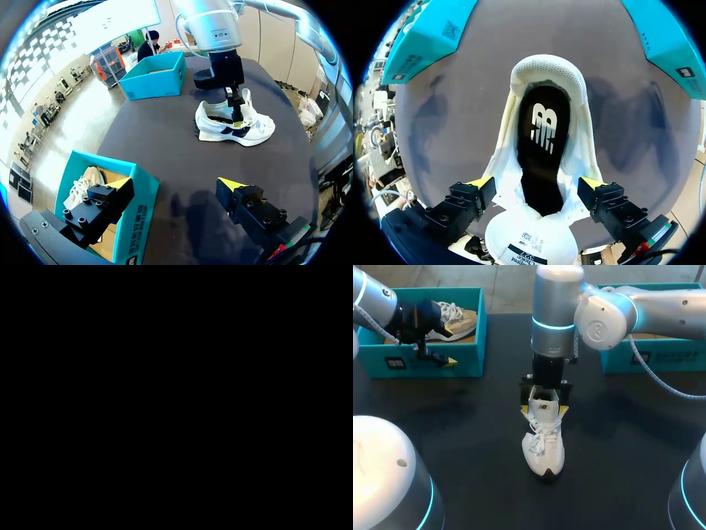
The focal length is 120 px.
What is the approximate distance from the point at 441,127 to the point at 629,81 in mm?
392

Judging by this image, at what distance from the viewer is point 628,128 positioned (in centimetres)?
16.0

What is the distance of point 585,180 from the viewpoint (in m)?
0.093

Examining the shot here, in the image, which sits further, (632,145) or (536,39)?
(632,145)

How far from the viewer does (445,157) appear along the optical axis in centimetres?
21.4

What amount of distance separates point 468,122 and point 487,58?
0.398 ft

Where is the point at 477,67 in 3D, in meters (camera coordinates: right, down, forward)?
(-0.107, -0.121, 0.162)

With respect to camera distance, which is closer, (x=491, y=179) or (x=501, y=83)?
(x=491, y=179)

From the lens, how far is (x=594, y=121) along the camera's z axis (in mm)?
165

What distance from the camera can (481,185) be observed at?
0.082 m

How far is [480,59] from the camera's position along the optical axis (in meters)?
0.158

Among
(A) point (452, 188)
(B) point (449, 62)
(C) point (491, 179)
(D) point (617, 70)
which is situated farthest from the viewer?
(B) point (449, 62)

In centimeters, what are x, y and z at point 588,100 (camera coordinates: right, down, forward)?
(7.8, -5.3, 15.9)

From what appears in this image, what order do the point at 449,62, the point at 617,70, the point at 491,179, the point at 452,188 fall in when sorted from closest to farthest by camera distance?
the point at 452,188
the point at 491,179
the point at 617,70
the point at 449,62

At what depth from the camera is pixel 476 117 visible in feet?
0.600

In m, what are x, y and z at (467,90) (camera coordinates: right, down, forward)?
(-0.126, -0.082, 0.173)

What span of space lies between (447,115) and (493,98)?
0.398ft

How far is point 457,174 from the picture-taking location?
8.71 inches

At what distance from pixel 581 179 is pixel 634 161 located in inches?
6.80

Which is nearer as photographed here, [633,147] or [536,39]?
[536,39]

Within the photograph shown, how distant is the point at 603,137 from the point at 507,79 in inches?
7.10

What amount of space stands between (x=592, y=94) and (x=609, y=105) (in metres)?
0.034

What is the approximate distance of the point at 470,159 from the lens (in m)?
0.204
